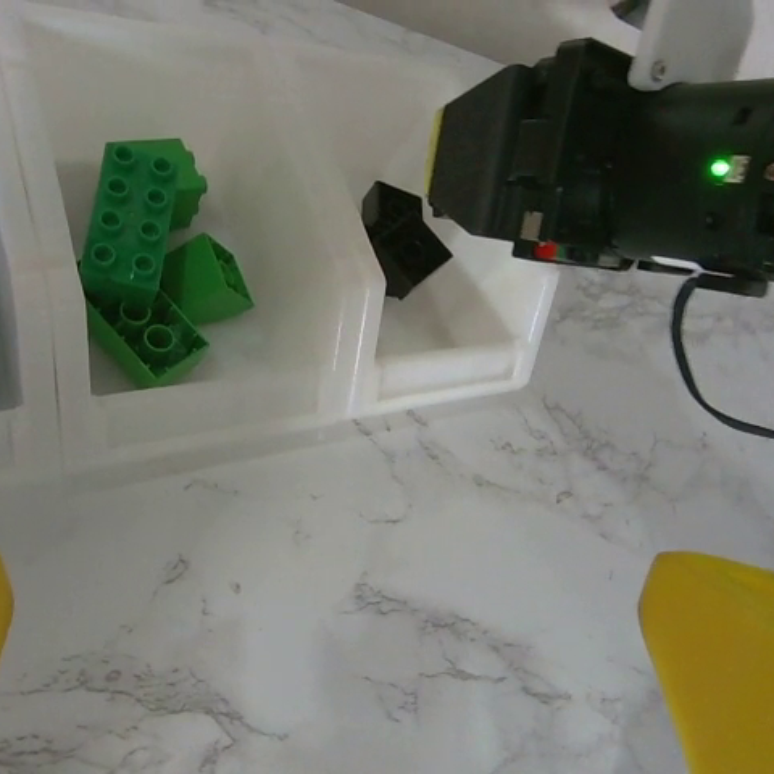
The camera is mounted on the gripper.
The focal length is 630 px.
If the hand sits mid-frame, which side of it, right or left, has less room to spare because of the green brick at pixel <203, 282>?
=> Left
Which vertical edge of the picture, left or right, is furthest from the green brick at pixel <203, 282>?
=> Right
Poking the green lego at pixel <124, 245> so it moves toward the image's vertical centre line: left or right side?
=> Left
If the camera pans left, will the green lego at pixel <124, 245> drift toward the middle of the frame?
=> Yes
